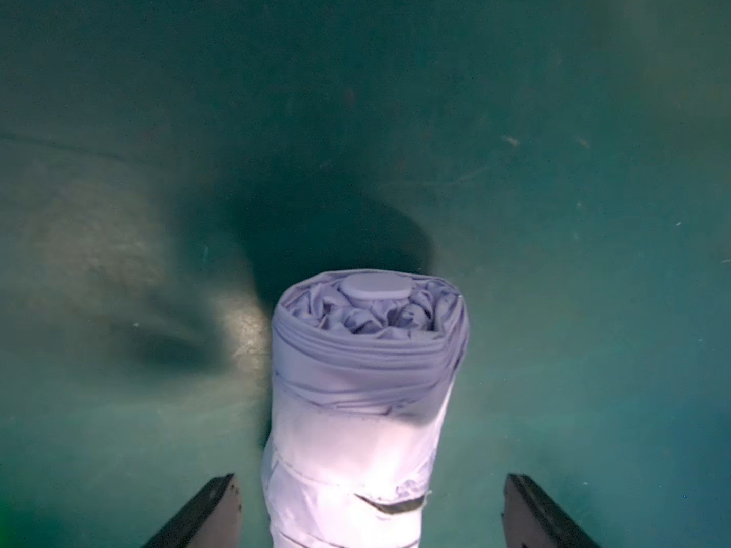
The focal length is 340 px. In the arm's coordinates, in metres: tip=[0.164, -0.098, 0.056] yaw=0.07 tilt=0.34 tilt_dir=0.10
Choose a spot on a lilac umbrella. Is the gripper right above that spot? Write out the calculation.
Lilac umbrella: at (360, 406)
Spot straight below the gripper: (368, 461)
Error right in the picture ≈ -0.002 m
Error up in the picture ≈ 0.018 m
Picture right, in the arm's axes = (cos(yaw), sin(yaw)) = (cos(0.07), sin(0.07)) = (0.998, 0.070)
Picture up, in the arm's axes = (-sin(yaw), cos(yaw)) = (-0.070, 0.998)
Move = error right * picture right + error up * picture up = -0.002 * (0.998, 0.070) + 0.018 * (-0.070, 0.998) = (-0.003, 0.018) m
New position = tip + move = (0.164, -0.098) + (-0.003, 0.018) = (0.161, -0.080) m
Length of the move = sqrt((-0.003)^2 + 0.018^2) = 0.018 m
Lined up (within 0.02 m)? 0.018 < 0.02, so yes
